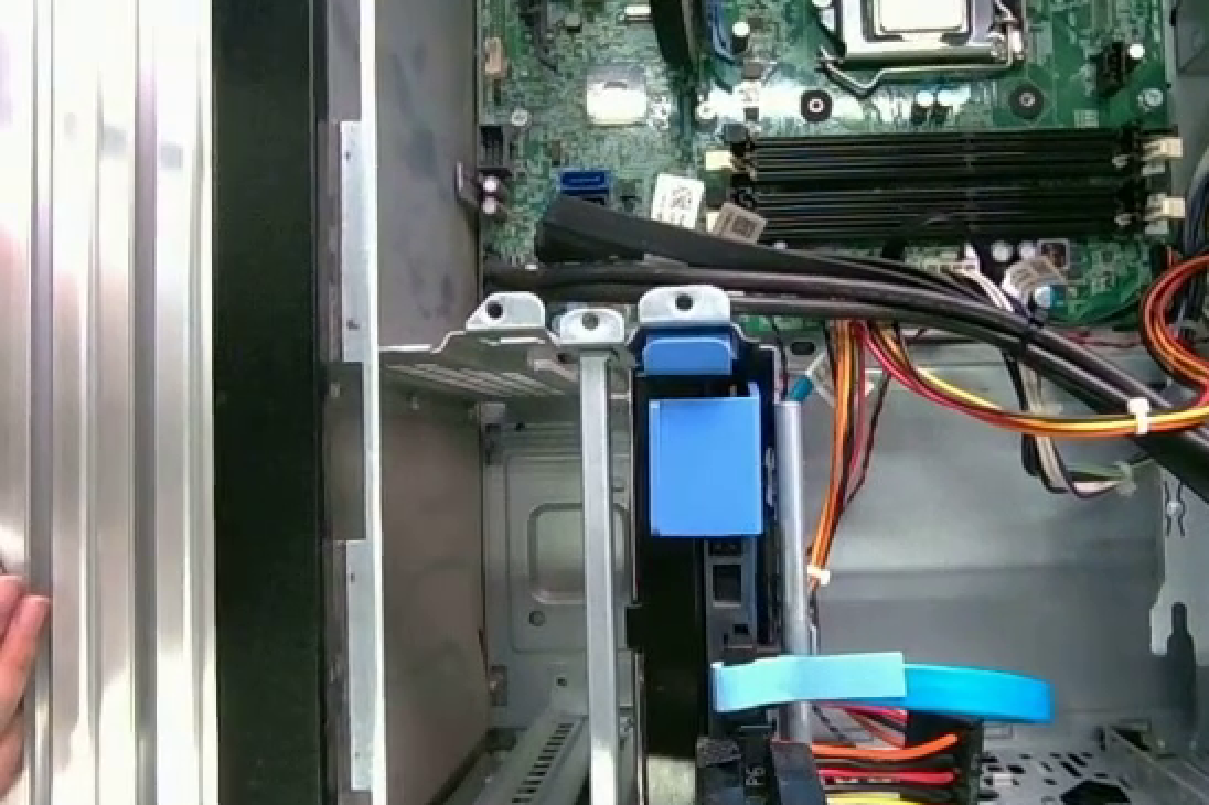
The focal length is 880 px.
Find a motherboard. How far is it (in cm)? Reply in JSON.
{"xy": [914, 73], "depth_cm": 30.7}
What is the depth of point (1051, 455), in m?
0.260
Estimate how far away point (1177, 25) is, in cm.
31.3
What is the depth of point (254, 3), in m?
0.152
